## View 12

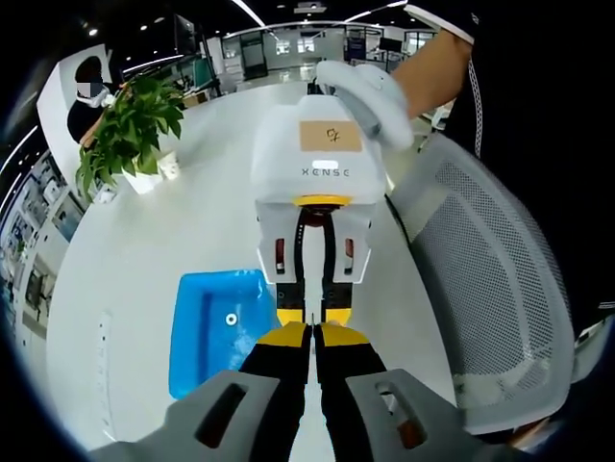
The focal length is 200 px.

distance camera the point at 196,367 That's 18.9 cm.
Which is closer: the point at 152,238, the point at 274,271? The closer one is the point at 274,271.
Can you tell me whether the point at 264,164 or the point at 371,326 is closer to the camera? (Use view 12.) That's the point at 264,164.
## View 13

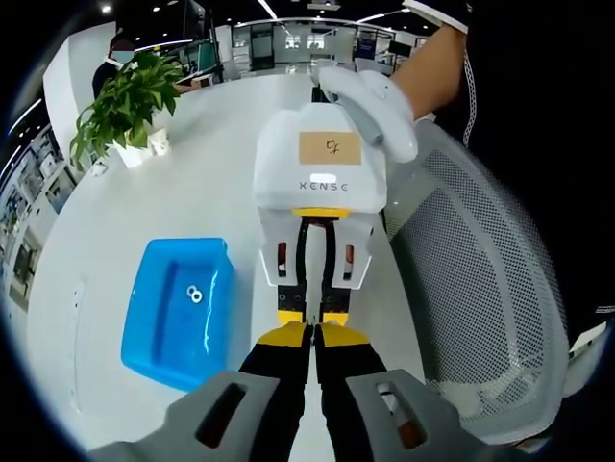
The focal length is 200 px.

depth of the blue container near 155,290 Around 20.0 cm.
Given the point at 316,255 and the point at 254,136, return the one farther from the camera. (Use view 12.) The point at 254,136 is further.
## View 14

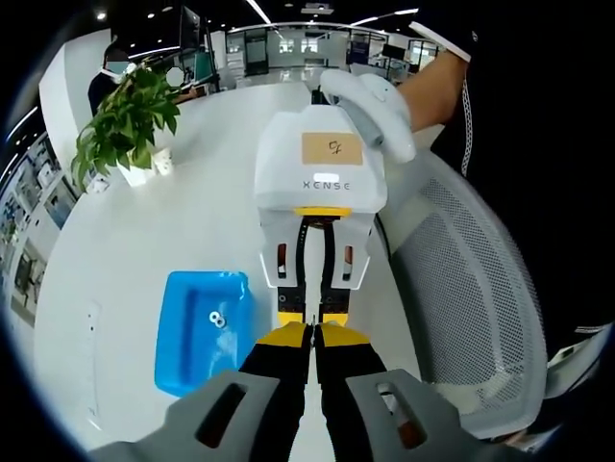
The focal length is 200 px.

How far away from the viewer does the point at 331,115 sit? Depth: 8.3 cm.
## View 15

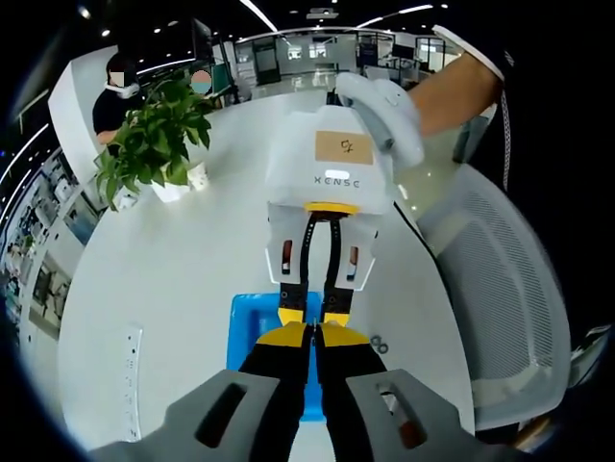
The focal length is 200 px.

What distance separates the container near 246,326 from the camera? Depth: 26.5 cm.
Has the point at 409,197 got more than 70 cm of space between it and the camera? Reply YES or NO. YES.
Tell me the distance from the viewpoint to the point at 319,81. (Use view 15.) 375.2 cm from the camera.
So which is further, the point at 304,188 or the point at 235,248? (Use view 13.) The point at 235,248, it's more distant.
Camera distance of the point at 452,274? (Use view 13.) I'd estimate 20.6 cm.
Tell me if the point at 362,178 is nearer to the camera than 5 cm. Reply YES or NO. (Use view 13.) NO.
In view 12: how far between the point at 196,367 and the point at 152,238 Estimated: 29.9 cm.
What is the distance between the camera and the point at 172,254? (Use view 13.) Depth: 22.5 cm.
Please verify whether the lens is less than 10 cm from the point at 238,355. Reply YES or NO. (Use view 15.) NO.
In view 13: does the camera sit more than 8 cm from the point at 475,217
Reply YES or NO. YES.
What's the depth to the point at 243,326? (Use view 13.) 20.3 cm.
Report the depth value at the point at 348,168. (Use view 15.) Roughly 8.2 cm.
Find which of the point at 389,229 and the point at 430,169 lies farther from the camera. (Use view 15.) It's the point at 430,169.
